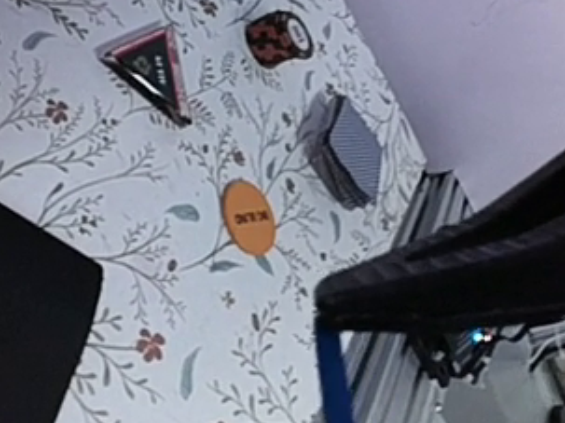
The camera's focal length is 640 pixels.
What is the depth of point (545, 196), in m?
0.113
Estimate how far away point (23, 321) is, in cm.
22.1
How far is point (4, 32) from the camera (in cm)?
27.2
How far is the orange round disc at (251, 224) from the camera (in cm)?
40.4
